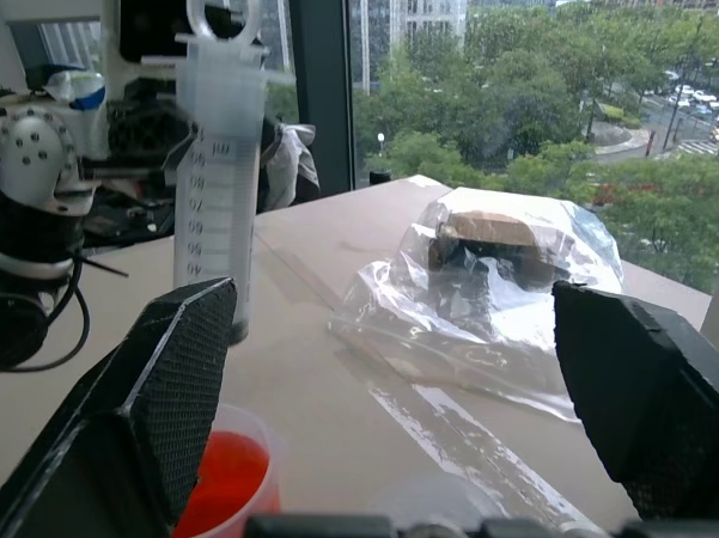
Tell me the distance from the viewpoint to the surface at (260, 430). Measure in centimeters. 26.9 cm.
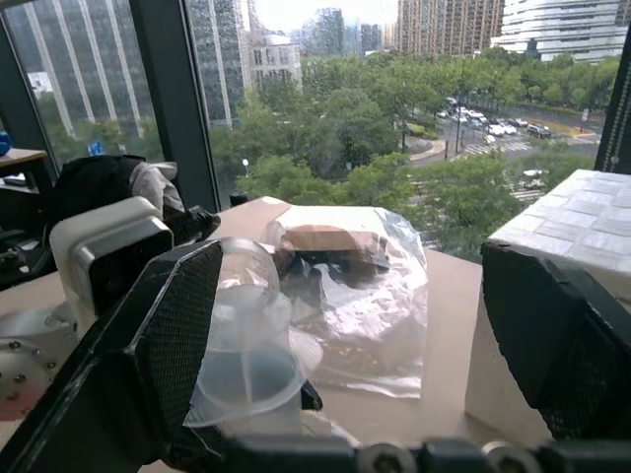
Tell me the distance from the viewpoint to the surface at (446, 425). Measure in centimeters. 30.9 cm.
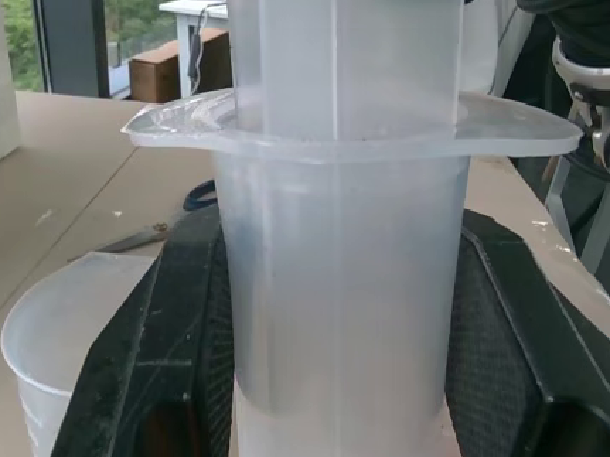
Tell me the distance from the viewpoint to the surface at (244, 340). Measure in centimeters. 8.3 cm.
